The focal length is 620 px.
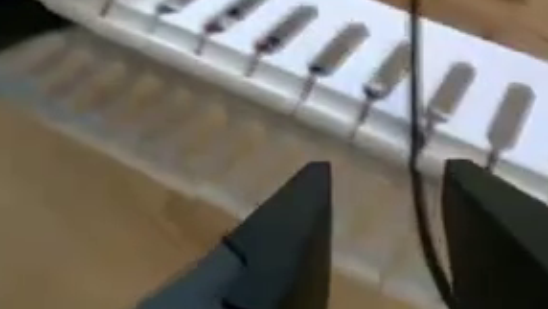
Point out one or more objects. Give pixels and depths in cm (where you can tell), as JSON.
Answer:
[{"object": "duct", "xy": [543, 146], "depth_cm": 13.2}, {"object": "thin black zip tie", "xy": [414, 25]}]

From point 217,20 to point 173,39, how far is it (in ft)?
0.04

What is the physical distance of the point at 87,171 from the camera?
0.843 feet

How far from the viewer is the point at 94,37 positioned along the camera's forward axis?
16.3 centimetres

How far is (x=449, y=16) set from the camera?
0.605 ft

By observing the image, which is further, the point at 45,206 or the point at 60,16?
the point at 45,206

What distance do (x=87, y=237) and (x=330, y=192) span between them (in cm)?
18.9

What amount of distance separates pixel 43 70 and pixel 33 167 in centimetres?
10.6

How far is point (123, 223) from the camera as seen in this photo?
0.25 m

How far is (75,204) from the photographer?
0.857ft

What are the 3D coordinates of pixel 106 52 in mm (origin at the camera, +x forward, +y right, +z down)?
(166, -43, -27)

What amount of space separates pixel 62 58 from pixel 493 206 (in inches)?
5.08

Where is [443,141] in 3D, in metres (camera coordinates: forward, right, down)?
(0.136, 0.038, -0.003)

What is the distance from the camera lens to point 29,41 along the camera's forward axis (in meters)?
0.17

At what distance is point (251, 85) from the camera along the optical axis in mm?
146

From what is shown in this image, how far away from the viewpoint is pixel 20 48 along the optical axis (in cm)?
17.2

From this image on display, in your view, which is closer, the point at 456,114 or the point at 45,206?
the point at 456,114
